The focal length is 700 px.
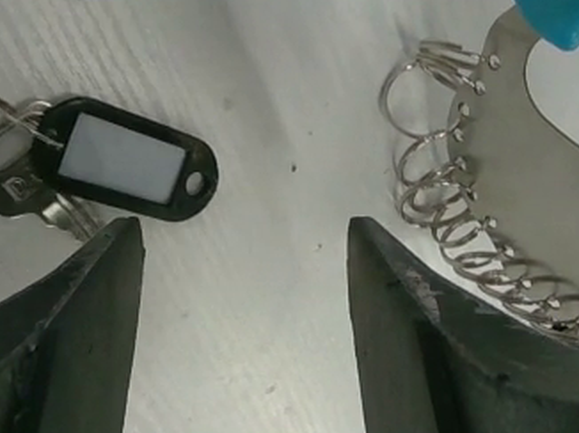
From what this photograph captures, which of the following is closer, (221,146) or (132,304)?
(132,304)

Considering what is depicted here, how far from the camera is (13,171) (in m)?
0.14

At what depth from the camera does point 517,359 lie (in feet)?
0.26

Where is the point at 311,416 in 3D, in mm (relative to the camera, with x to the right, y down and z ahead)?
(6, 61, 221)

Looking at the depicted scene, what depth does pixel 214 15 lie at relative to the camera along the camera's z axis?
163 millimetres

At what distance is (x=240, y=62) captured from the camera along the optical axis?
0.562ft

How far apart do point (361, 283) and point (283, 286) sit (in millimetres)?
72

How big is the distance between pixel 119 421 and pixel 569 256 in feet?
0.43

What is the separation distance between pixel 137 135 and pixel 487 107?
0.323ft

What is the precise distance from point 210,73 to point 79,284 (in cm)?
7.9

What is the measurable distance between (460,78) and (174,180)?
9.0 centimetres

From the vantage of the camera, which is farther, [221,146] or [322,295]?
[322,295]

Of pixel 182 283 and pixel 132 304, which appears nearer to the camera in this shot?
pixel 132 304

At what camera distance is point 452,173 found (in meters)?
0.22

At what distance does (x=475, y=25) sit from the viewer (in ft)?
0.71

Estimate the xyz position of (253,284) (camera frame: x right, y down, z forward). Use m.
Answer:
(-0.010, 0.018, 0.193)

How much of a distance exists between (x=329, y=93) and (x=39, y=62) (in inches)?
3.14

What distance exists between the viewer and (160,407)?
0.19 m

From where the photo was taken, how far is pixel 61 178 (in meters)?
0.15

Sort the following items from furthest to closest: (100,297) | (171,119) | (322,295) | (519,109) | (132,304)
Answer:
1. (322,295)
2. (519,109)
3. (171,119)
4. (132,304)
5. (100,297)

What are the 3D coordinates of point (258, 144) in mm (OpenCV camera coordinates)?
(-8, -19, 181)

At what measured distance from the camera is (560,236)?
0.20 metres

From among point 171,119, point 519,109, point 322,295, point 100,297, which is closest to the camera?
point 100,297
